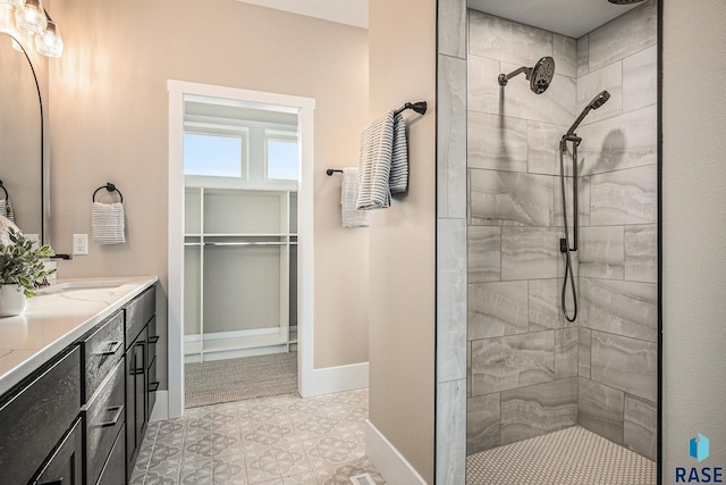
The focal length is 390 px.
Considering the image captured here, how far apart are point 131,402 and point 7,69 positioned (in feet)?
5.30

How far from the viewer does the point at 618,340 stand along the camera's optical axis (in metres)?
2.12

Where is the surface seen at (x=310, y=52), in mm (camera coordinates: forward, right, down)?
(2926, -397, -1427)

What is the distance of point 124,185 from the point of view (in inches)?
97.5

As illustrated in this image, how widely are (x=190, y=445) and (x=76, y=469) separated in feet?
4.31

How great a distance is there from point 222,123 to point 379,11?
8.65ft

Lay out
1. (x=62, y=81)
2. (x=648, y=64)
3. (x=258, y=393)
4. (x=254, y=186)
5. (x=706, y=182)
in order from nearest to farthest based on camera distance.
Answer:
(x=706, y=182)
(x=648, y=64)
(x=62, y=81)
(x=258, y=393)
(x=254, y=186)

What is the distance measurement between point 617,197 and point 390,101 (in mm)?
1326

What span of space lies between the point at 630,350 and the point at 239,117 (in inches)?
154

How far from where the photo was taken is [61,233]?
2348mm

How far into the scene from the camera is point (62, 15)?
2363 millimetres

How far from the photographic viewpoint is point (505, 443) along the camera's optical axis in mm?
2182

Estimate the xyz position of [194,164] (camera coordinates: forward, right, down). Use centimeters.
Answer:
(405, -176, -82)

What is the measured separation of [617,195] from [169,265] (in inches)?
106

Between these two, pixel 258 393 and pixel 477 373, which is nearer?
pixel 477 373

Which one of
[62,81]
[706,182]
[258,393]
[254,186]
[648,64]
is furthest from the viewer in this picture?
[254,186]

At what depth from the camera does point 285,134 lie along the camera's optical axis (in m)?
4.34

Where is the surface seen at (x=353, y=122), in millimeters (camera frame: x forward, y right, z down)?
(3051, -76, -944)

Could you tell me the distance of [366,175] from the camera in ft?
5.97

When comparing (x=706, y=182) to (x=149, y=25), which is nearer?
(x=706, y=182)

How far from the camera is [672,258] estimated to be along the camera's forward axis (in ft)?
2.62

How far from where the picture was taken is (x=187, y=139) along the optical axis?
405 centimetres

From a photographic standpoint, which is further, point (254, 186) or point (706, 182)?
point (254, 186)
